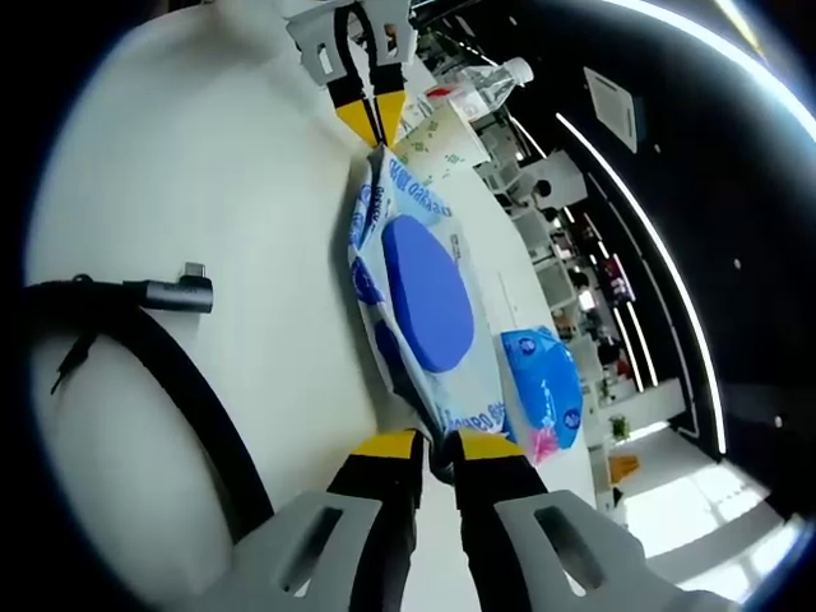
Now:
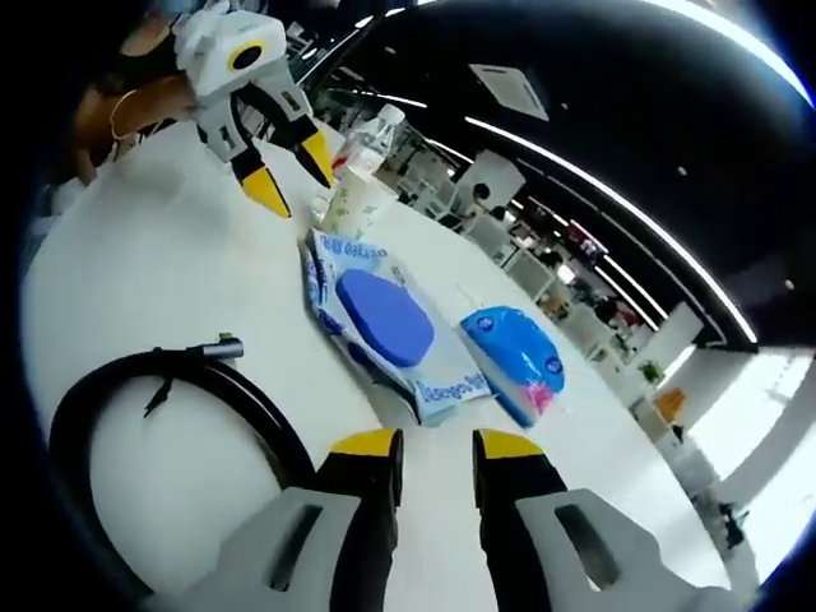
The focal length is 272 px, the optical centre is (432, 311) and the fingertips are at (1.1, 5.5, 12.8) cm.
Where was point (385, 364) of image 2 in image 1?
[413, 363]
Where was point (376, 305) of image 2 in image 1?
[423, 275]
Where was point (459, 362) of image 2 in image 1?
[487, 384]
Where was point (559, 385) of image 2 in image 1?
[568, 443]
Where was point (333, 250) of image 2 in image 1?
[397, 183]
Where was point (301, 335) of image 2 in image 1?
[315, 294]
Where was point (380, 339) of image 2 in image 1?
[415, 325]
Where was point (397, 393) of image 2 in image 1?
[416, 411]
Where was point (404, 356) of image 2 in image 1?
[436, 358]
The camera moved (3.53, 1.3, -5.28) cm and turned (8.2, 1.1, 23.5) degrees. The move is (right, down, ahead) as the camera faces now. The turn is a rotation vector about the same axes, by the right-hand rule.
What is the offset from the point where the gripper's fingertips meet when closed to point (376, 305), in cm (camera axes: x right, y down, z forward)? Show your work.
Match in image 1: (423, 275)
Lens distortion: small
With the camera's turn undone = (423, 275) rotated by (-8.2, -1.1, -23.5) degrees = (412, 321)
Disparity in x = 412 − 376 = 36 px
Pixels from centre = 412 − 432 = -20 px
Depth = (focal length × move right − pixels from centre × move ahead) ÷ disparity = (272 × 3.53 − (-20) × (-5.28)) ÷ 36 = (960.16 − 105.6) ÷ 36 = 854.56 ÷ 36 = 23.7 cm
Right of the camera = (x − centre x) × depth ÷ focal length = (376 − 432) × 23.7 ÷ 272 = -4.9 cm
Down from the camera = (y − centre y) × depth ÷ focal length = (305 − 311) × 23.7 ÷ 272 = -0.5 cm
Offset = (right, down, depth) − fingertips = (-4.9, -0.5, 23.7) − (1.1, 5.5, 12.8) = (-6.0, -6.0, 10.9) cm
Between the fingers? no
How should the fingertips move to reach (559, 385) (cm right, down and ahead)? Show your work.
Match in image 1: (568, 443)
Lens distortion: too large to triangulate
Depth ≈ 26.5 cm
Right of the camera ≈ 13.9 cm
Down from the camera ≈ 8.0 cm
Offset = (right, down, depth) − fingertips = (13.9, 8.0, 26.5) − (1.1, 5.5, 12.8) = (12.8, 2.5, 13.7) cm
Between the fingers? no
